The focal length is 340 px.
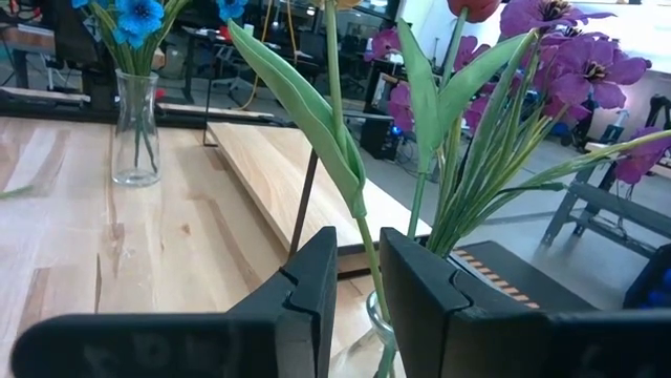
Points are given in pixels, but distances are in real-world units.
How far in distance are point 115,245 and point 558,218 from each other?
295.3 centimetres

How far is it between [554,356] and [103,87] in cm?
74.4

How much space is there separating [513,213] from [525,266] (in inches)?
36.22

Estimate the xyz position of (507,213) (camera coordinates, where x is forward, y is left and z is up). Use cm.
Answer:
(297.6, -153.3, -24.4)

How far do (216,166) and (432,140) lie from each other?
465mm

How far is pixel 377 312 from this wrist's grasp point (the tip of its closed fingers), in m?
0.102

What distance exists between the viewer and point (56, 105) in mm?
588

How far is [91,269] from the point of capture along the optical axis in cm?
29.9

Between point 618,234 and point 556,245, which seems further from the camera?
point 556,245

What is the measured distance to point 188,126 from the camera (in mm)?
698

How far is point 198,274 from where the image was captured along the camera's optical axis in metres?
0.326

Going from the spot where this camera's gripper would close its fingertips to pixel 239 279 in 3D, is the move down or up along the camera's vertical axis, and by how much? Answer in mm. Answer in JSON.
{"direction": "down", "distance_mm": 73}

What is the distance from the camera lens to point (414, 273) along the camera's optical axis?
0.074m

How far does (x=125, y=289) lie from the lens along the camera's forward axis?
28.7 cm

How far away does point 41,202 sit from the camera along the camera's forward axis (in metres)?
0.370

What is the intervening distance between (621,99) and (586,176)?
281.1 cm

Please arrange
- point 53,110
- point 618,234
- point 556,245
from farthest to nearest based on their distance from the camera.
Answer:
point 556,245 > point 618,234 > point 53,110

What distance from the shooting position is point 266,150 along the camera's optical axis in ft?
1.840

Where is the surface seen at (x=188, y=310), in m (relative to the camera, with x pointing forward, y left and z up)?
(0.284, 0.122, -0.104)

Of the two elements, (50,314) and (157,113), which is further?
(157,113)

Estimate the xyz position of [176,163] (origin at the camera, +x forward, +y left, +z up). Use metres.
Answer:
(0.538, 0.249, 0.036)

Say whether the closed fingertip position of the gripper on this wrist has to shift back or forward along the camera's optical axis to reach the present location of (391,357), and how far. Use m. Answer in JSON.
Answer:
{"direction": "forward", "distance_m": 0.082}

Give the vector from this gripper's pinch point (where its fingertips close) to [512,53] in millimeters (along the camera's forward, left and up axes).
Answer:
(62, -80, 86)

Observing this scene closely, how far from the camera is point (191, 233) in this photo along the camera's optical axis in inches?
15.06

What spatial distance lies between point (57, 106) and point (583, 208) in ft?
9.972

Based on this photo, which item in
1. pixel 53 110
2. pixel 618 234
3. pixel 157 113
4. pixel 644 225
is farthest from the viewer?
pixel 618 234

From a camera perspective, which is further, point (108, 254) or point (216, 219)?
point (216, 219)
